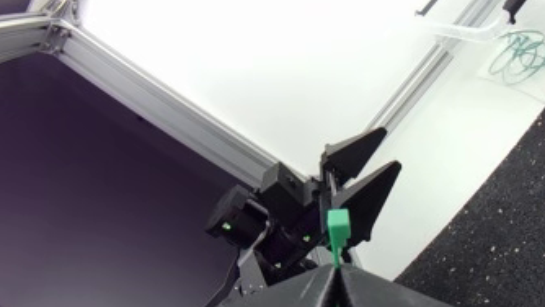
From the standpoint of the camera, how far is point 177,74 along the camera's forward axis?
768 mm

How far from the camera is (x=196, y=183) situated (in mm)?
2553

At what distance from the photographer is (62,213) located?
5.160 feet

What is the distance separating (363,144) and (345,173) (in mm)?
45

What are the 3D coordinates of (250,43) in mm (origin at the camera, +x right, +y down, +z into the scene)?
(-51, -229, 753)

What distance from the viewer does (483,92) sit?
1.897 ft

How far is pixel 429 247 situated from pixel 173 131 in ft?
1.81

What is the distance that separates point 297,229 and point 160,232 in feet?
5.53

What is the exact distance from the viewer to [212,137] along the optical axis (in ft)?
2.57

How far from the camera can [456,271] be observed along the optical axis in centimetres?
41.8

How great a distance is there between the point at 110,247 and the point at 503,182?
1.67m

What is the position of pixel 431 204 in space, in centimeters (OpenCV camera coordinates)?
(25.3, 8.2, 55.1)

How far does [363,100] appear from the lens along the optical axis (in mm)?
809

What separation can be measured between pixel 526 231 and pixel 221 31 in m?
0.66

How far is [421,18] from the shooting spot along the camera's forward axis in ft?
1.97

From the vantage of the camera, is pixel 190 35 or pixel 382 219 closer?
pixel 382 219

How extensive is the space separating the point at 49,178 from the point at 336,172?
1.75 metres

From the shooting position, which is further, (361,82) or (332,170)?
(361,82)

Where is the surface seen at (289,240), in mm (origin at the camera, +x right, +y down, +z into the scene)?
(18, 99, 416)

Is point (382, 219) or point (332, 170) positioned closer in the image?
point (332, 170)

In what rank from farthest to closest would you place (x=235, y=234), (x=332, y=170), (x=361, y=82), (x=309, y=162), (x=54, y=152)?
1. (x=54, y=152)
2. (x=309, y=162)
3. (x=361, y=82)
4. (x=332, y=170)
5. (x=235, y=234)

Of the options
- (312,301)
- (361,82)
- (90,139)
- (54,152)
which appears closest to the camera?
(312,301)

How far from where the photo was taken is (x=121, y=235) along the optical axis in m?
1.73
